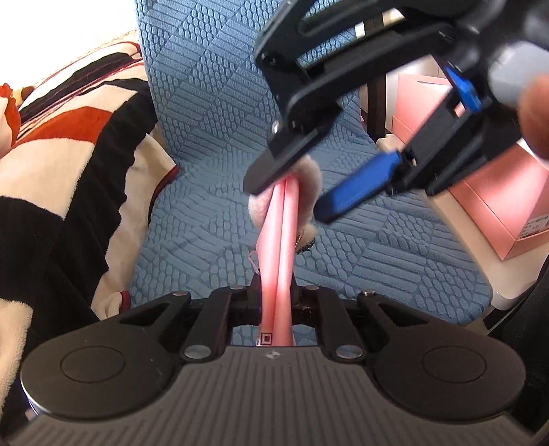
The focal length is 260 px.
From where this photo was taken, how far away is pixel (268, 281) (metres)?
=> It's roughly 0.107 m from the lens.
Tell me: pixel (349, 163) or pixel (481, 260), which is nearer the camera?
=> Closer: pixel (481, 260)
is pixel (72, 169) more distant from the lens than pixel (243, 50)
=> Nope
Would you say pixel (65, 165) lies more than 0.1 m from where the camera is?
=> Yep
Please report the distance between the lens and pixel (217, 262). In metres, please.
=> Looks like 0.261 m.
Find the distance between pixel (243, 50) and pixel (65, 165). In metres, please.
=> 0.312 m
